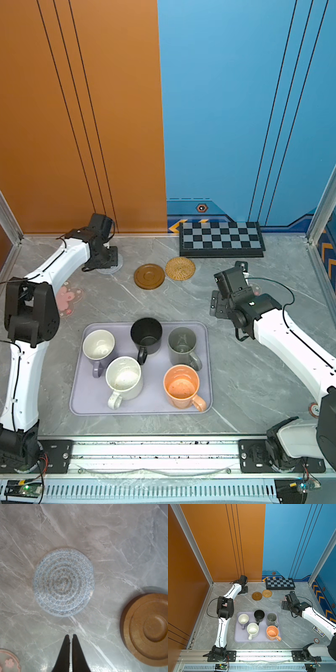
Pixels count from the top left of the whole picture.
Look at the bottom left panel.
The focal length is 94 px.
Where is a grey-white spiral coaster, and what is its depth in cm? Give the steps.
Location: (63, 582)
Endpoints: (32, 586), (94, 579)
Size in the image = √((94 - 32)² + (586 - 579)²) = 62 px
Actual size ≈ 10.7 cm
Distance = focal length · actual size / size in the image = 94 · 10.7 / 62 = 16.2 cm
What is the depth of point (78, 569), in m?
0.16
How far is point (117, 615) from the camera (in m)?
0.16
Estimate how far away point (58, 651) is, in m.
0.16
